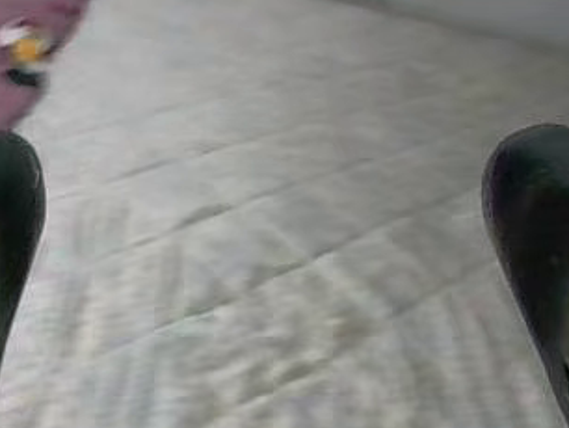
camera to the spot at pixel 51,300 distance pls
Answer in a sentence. The camera is 61.2cm from the spot at pixel 51,300.
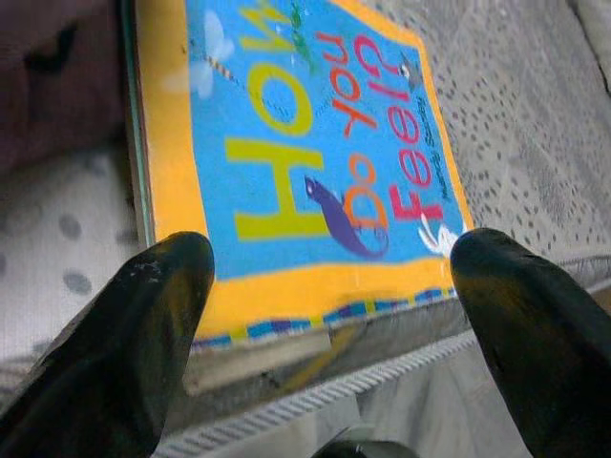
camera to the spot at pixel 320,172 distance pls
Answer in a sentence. The camera is 16.0cm from the spot at pixel 320,172.
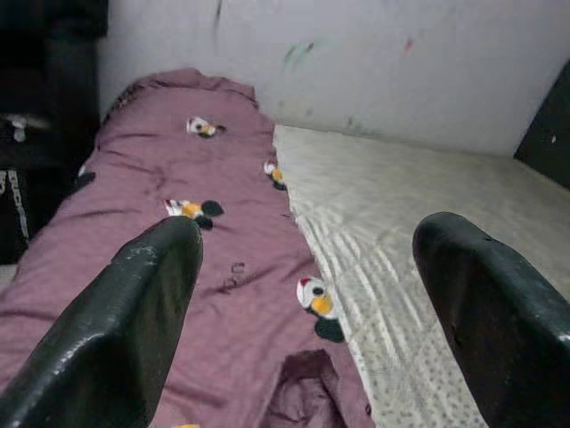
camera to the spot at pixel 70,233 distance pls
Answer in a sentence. The camera is 64.2cm from the spot at pixel 70,233.
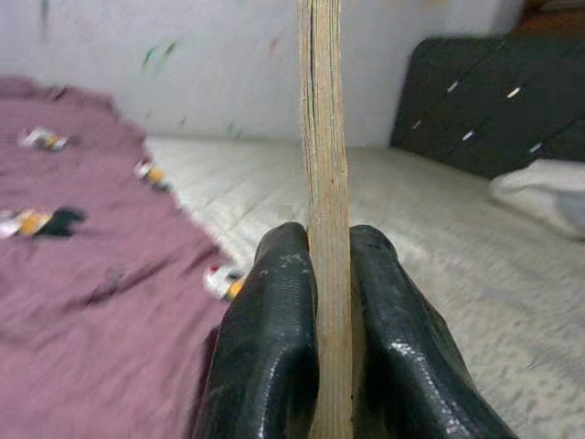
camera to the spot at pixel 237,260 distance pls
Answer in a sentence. The camera is 58.8cm from the spot at pixel 237,260.
